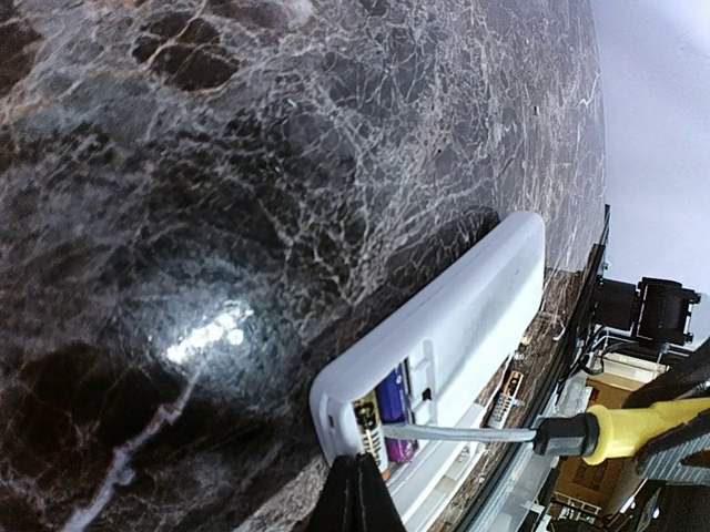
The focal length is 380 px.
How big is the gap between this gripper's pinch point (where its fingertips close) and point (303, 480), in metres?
0.017

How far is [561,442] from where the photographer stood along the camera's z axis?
92 millimetres

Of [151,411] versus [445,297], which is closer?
[151,411]

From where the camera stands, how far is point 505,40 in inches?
5.77

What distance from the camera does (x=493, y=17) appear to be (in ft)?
0.443

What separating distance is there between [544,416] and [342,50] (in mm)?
415

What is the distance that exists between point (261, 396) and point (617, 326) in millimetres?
482

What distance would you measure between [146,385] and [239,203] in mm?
39

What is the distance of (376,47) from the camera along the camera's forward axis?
8.9 centimetres

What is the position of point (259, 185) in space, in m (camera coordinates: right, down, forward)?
(-0.017, -0.016, 0.073)

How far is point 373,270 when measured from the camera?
103 millimetres

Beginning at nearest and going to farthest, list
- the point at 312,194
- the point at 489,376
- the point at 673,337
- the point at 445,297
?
1. the point at 312,194
2. the point at 445,297
3. the point at 489,376
4. the point at 673,337

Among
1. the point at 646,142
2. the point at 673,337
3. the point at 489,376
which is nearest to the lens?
the point at 489,376

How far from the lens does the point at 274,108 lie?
0.235 ft

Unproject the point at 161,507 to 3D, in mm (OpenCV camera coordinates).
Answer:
(-41, 53, 66)

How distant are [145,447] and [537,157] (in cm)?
22.3

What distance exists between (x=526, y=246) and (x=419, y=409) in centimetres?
7.9

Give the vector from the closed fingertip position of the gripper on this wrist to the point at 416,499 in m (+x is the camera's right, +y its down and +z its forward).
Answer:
(0.021, 0.024, 0.017)

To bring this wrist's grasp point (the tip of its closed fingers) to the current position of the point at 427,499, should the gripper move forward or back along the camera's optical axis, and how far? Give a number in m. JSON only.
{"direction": "forward", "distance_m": 0.027}

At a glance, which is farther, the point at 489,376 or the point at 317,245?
the point at 489,376

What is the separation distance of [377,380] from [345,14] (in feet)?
0.296

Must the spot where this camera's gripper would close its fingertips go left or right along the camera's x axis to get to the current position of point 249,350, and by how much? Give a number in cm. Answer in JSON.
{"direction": "left", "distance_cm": 2.3}

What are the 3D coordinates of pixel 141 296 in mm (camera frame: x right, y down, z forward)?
(-35, 5, 59)

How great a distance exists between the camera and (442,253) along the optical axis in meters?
0.129

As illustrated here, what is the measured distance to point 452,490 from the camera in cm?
12.8

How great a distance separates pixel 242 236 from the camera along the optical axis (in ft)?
0.238

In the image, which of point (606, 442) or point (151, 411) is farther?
point (606, 442)
